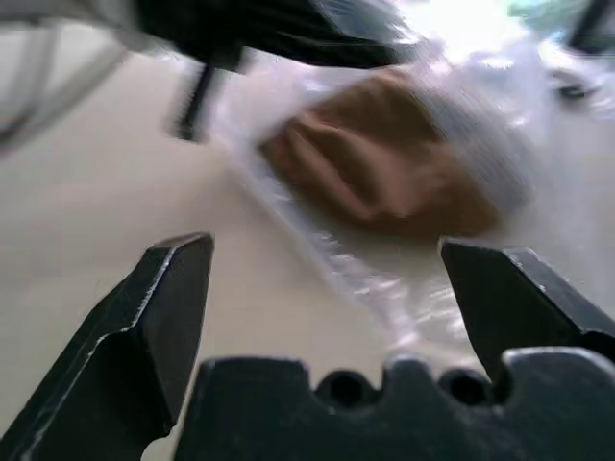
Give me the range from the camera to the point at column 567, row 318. 61 millimetres
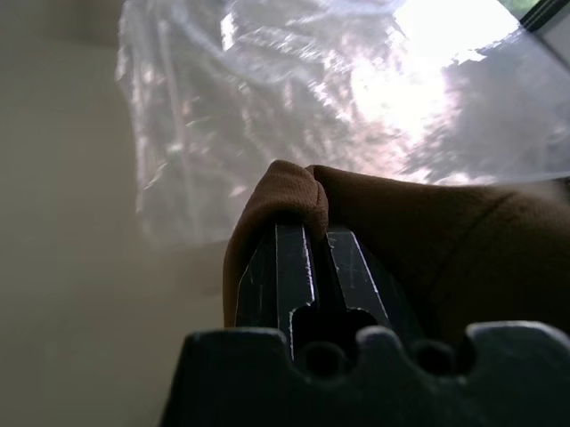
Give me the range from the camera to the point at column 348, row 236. 81 millimetres
